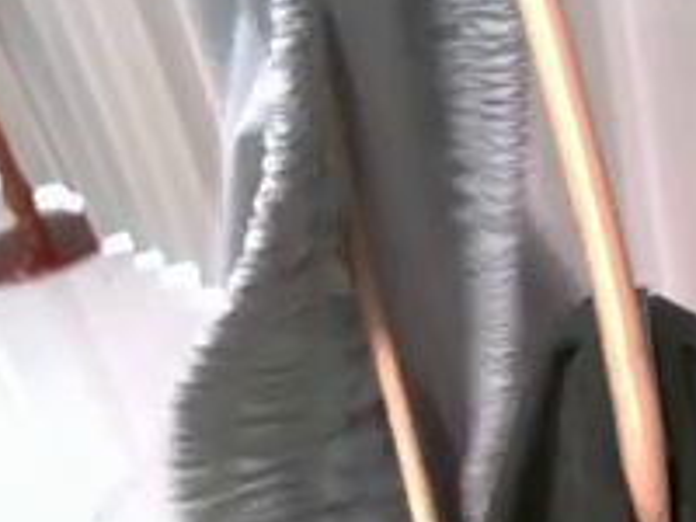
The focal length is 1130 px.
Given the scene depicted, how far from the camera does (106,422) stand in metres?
2.432

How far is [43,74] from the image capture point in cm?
287.9

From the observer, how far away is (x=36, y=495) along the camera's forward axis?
2259 millimetres

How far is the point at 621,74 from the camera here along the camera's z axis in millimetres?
1399

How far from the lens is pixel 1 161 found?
322.0 centimetres

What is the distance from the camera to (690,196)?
1.365 meters

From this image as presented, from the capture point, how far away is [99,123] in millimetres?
2764

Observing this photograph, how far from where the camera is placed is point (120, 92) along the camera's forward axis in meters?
2.579

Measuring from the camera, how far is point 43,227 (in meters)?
3.270
